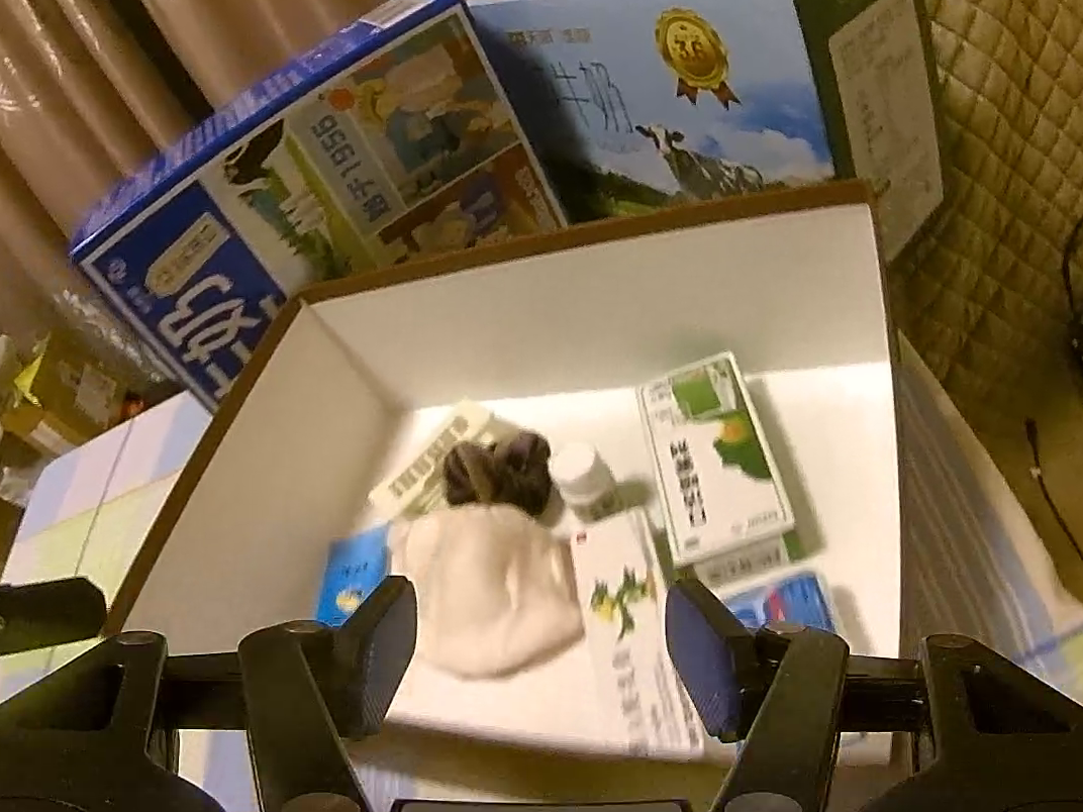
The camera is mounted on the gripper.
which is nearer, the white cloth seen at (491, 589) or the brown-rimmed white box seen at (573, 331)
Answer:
The white cloth
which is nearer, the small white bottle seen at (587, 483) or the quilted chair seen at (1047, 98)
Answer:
The small white bottle
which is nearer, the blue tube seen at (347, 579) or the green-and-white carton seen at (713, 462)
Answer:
The green-and-white carton
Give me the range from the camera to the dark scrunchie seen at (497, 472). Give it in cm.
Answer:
Around 38.3 centimeters
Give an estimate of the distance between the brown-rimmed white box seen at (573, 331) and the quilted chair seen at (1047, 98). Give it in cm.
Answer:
Around 46.3 centimeters
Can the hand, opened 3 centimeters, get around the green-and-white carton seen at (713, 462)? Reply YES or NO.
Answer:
NO
